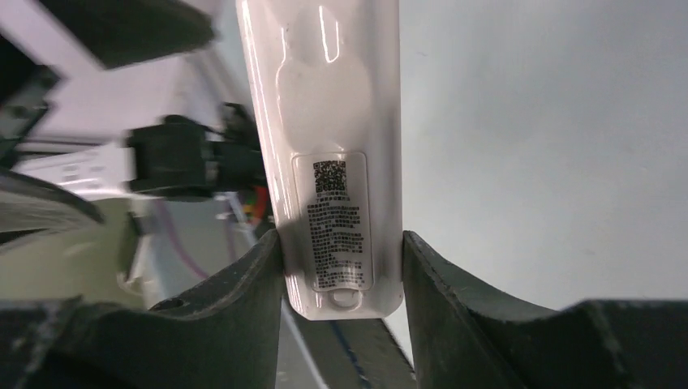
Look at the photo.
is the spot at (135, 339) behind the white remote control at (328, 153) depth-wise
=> No.
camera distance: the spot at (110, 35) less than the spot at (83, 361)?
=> No.
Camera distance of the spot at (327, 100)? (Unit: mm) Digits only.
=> 107
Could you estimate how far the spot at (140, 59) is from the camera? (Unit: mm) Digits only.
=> 167
